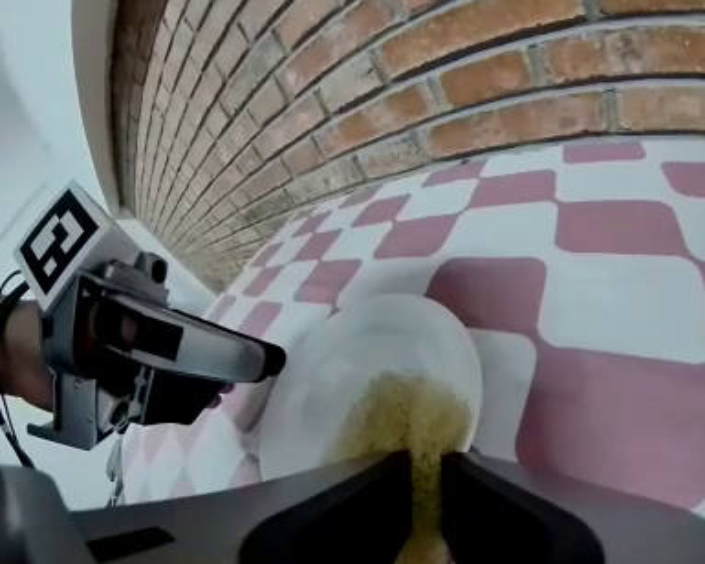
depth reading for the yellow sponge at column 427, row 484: 4 inches
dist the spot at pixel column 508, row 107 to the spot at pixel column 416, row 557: 15 inches
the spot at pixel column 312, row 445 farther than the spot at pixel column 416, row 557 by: 3 inches
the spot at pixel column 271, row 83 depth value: 17 inches
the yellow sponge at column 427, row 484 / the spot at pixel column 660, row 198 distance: 10 inches
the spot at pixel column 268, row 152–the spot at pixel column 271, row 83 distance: 6 inches
